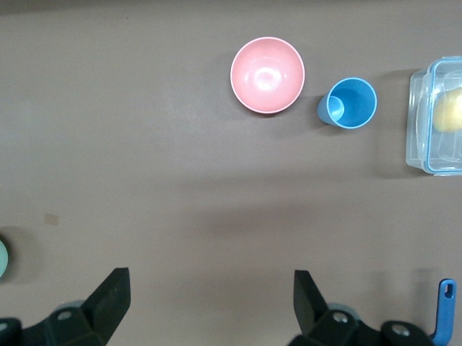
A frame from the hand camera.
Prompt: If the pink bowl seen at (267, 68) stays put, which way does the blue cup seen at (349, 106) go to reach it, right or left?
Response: left

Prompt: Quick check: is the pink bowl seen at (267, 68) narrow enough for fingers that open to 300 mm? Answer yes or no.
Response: yes

